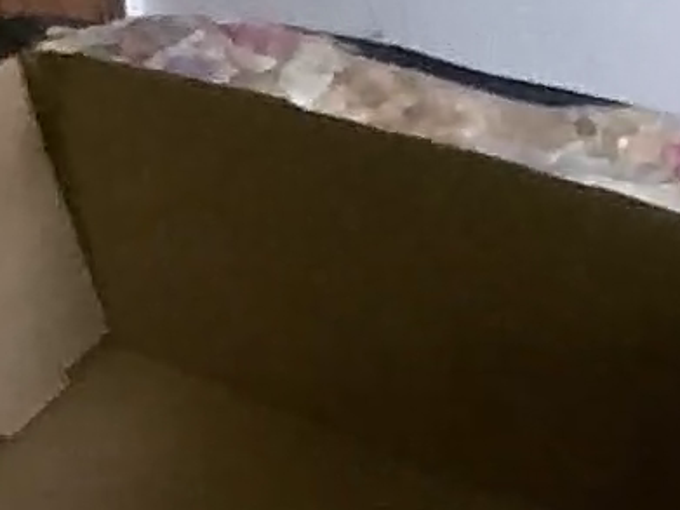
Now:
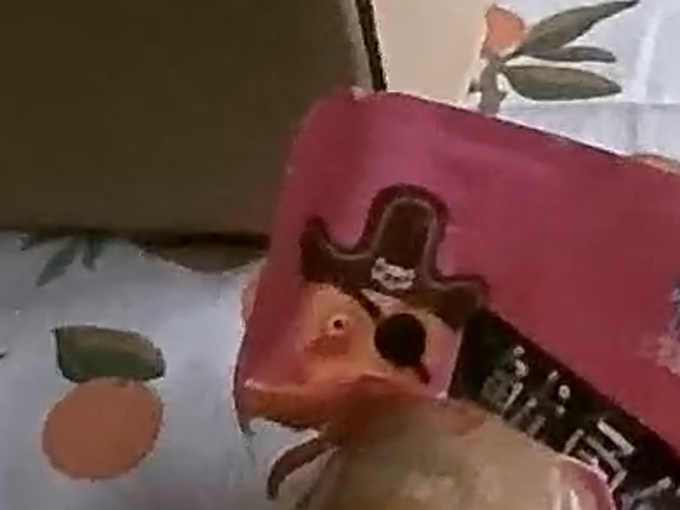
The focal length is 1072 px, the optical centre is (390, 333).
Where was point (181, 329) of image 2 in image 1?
out of view
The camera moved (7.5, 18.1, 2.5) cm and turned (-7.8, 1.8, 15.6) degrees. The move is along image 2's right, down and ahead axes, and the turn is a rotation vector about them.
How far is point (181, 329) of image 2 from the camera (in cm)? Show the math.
Same point in image 1: out of view, so can't triangulate
Estimated depth ≈ 18.3 cm
